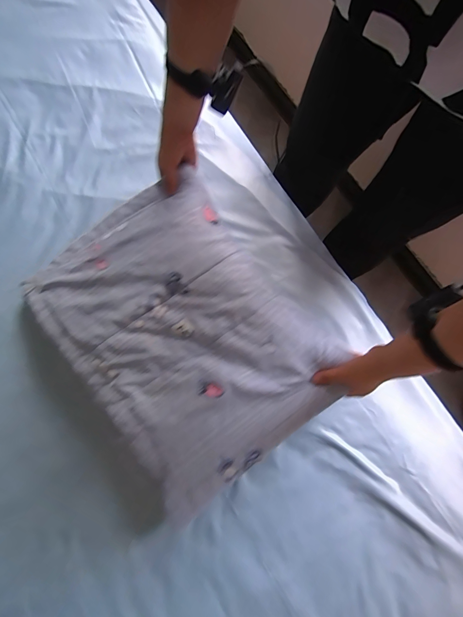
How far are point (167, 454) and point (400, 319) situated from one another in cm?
94.0

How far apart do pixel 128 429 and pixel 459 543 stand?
0.584m

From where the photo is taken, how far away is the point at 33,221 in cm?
66.4

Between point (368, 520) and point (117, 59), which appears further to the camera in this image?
point (117, 59)

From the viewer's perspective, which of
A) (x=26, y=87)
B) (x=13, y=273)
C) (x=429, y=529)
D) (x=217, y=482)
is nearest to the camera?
(x=217, y=482)

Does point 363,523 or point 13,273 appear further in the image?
point 13,273

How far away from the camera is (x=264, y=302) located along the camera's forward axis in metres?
0.508

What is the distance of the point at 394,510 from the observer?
549 mm

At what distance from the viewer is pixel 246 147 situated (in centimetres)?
70.4

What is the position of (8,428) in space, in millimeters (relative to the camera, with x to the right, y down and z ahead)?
(-403, 218, 577)

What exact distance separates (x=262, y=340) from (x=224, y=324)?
0.065 metres

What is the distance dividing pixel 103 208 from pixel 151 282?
0.882ft

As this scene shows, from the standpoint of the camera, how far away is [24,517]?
0.549 m

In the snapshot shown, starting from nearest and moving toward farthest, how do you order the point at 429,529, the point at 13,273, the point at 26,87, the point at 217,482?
the point at 217,482 → the point at 429,529 → the point at 13,273 → the point at 26,87

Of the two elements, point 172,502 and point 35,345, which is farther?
point 35,345

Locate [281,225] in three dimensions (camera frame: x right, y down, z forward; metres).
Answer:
(0.104, -0.171, 0.658)

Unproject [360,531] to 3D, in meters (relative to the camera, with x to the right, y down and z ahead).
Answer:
(0.221, 0.381, 0.543)

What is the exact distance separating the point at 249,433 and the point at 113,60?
825 mm

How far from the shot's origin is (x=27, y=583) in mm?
518

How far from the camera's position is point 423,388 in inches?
23.77

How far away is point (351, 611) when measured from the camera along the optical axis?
1.717 feet

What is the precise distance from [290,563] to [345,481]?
0.164 metres

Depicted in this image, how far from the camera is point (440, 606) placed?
52.1 cm
